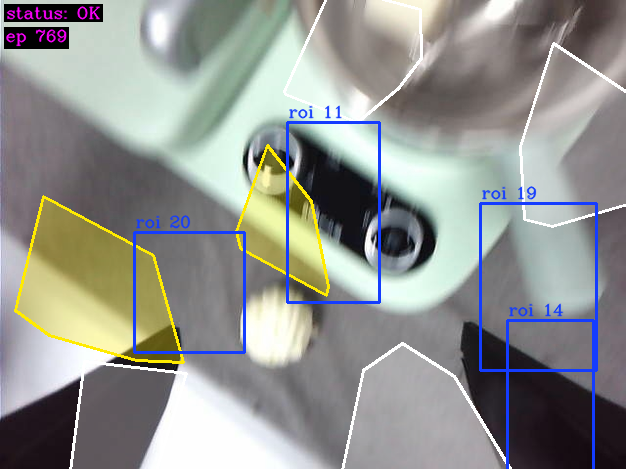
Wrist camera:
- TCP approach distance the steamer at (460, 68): 12.9 cm
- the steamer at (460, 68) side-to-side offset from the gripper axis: 6.8 cm to the right
